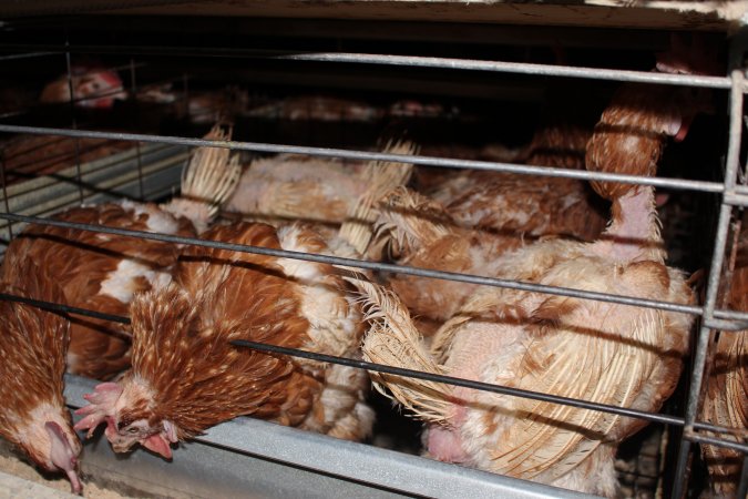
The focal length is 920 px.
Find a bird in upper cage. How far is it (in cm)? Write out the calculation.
Location: (557, 327)
Opposite edges: (464, 464), (700, 108)
Apparent size = √((700 − 464)² + (464 − 108)²) = 427 px
Actual size ≈ 37.9 cm
Distance = focal length × actual size / apparent size = 920 × 37.9 / 427 = 81.7 cm
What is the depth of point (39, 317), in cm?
90.0
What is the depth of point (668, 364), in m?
0.83
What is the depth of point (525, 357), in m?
0.80
